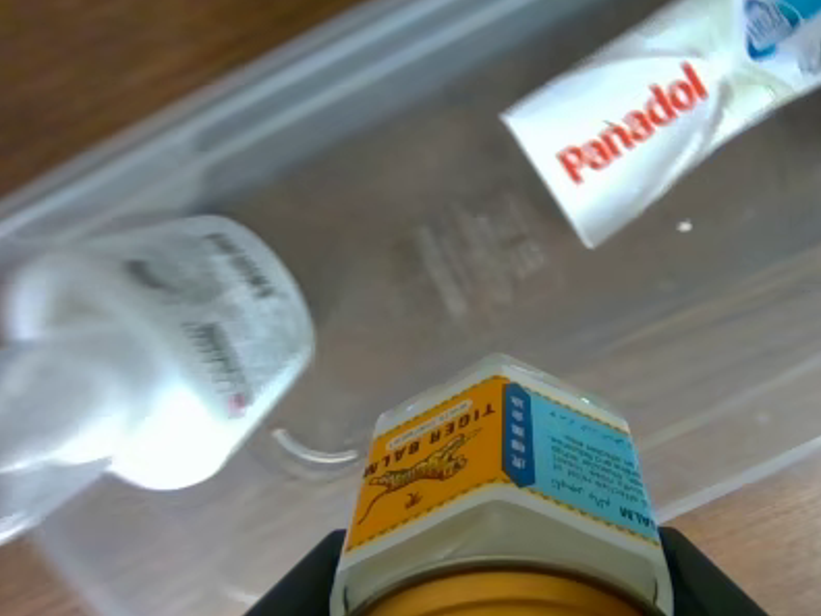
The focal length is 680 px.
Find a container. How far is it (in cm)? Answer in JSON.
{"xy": [815, 287], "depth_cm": 25.7}
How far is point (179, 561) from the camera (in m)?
0.271
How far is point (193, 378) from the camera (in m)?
0.156
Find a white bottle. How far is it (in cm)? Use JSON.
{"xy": [158, 324], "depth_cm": 15.1}
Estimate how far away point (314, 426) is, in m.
0.259
